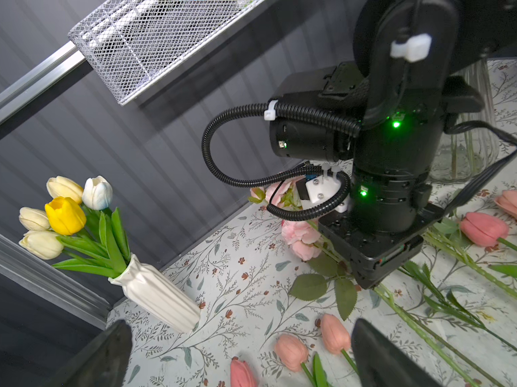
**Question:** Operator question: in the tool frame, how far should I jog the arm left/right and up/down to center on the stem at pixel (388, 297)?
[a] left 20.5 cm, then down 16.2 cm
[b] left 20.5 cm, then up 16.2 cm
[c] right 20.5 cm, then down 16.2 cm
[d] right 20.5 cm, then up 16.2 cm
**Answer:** c

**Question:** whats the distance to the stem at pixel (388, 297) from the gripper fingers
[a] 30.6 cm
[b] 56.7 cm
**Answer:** a

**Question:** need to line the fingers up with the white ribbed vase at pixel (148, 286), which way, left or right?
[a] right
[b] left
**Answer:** b

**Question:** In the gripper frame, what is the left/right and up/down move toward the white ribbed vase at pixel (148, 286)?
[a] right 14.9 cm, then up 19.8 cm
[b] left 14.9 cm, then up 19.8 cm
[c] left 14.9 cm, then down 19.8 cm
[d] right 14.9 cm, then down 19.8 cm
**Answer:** c

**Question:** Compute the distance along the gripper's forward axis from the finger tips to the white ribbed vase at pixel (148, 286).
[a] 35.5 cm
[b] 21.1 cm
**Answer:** b

